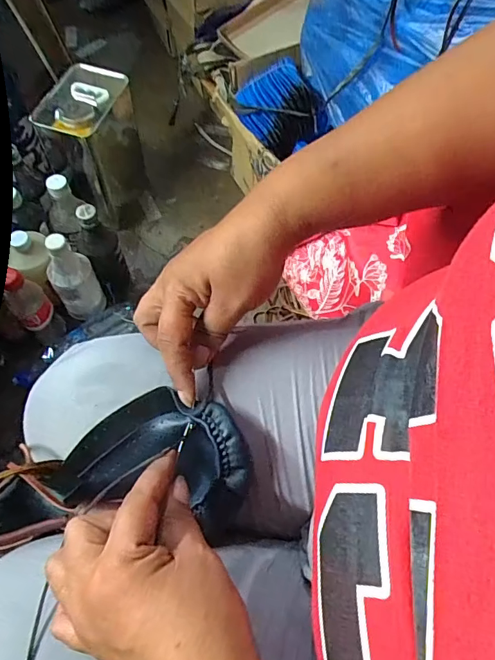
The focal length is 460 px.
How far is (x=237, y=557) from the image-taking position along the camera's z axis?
31.0 cm

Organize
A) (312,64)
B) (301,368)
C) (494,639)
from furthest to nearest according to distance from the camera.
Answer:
(312,64) > (301,368) > (494,639)

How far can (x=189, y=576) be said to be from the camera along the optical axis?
218 mm

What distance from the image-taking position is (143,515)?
0.780 ft

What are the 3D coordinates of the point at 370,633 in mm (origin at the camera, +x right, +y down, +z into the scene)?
(48, 118, 179)

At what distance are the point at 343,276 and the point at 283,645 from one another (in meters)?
0.374

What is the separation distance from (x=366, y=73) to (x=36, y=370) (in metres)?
0.648

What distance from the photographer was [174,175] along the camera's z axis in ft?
3.168

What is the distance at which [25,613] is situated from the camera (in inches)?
10.35

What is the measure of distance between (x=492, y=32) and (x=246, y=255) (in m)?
0.185

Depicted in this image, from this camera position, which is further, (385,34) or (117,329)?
(117,329)

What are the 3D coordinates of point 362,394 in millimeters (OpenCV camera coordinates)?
(56, 31, 224)

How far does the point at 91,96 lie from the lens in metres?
0.750

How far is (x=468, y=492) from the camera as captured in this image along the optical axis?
0.134 meters

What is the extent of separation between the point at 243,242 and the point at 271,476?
6.11 inches

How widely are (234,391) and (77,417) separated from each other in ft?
0.358

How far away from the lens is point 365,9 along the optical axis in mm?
607

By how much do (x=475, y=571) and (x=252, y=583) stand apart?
0.638ft

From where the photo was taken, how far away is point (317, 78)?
0.723 metres

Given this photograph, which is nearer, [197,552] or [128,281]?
[197,552]

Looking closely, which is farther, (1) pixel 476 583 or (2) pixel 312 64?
(2) pixel 312 64

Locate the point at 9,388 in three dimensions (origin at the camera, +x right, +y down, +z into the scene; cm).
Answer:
(-39.0, 9.6, 75.6)

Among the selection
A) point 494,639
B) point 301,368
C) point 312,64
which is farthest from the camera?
point 312,64
